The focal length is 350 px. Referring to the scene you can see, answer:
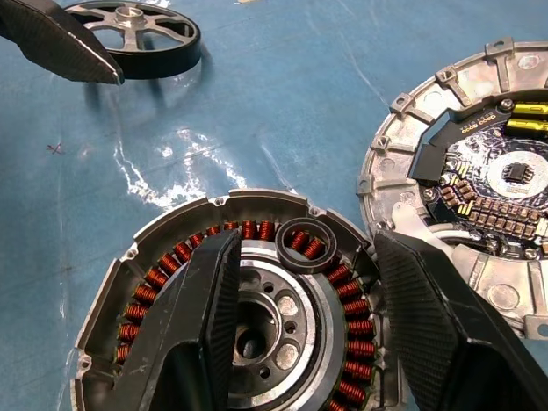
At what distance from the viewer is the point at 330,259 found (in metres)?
0.11

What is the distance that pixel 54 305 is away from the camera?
0.14m

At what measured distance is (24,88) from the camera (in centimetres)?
21.8

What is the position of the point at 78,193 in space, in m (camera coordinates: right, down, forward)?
(-0.097, -0.006, 0.169)

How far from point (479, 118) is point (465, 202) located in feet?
0.10

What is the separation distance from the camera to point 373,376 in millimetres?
99

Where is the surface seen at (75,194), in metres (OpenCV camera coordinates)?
(-0.098, -0.005, 0.169)

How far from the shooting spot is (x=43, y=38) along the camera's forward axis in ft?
0.39

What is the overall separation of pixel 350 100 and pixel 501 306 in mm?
142

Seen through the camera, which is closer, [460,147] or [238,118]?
[460,147]

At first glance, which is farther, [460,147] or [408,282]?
[460,147]

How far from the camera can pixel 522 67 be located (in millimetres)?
115

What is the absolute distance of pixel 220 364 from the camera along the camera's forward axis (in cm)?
6.9

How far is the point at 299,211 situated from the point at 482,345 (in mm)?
73

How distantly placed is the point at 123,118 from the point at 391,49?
17.5 cm

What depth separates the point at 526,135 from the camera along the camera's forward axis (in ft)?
0.36

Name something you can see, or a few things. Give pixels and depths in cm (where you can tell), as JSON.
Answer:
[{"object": "spoked rotor", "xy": [163, 60], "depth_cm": 18.5}, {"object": "small black ring", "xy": [307, 245]}]
